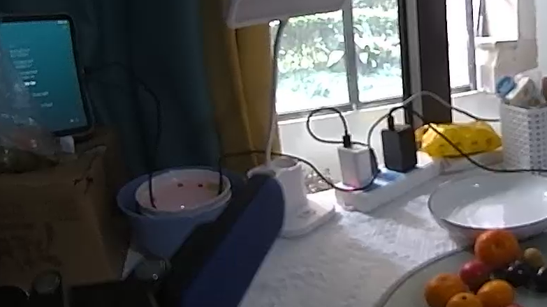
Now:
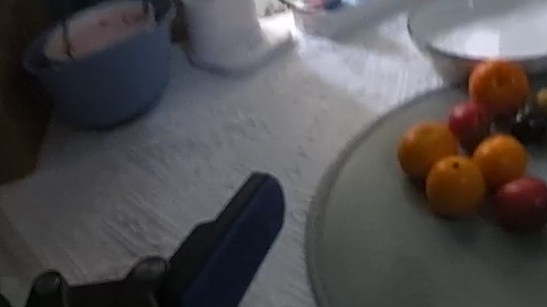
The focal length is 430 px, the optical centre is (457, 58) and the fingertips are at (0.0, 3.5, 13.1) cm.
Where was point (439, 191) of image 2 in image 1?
out of view
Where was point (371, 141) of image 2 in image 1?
[404, 288]
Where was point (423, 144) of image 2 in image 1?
[442, 287]
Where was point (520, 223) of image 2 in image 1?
out of view
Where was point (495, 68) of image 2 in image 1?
[494, 235]
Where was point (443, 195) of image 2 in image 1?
out of view
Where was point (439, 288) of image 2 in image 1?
out of view
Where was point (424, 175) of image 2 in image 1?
out of view
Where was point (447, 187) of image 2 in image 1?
out of view
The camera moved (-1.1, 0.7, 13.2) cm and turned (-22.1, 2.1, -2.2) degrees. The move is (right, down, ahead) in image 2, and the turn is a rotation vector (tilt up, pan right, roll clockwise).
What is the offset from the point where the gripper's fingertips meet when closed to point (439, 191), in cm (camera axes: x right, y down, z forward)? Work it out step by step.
In image 1: out of view, so can't triangulate
Estimated depth ≈ 22.4 cm
Right of the camera ≈ -1.0 cm
Down from the camera ≈ 7.2 cm
Offset = (right, down, depth) - fingertips = (-1.0, 7.2, 22.4) - (0.0, 3.5, 13.1) = (-1.0, 3.7, 9.3) cm
Would the fingertips close on that exact spot? no
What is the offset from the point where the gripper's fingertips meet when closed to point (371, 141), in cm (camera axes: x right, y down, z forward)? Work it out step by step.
In image 1: (404, 288)
Lens distortion: too large to triangulate
Estimated depth ≈ 30.1 cm
Right of the camera ≈ -6.2 cm
Down from the camera ≈ 5.9 cm
Offset = (right, down, depth) - fingertips = (-6.2, 5.9, 30.1) - (0.0, 3.5, 13.1) = (-6.2, 2.4, 17.0) cm
Would the fingertips close on that exact spot? no
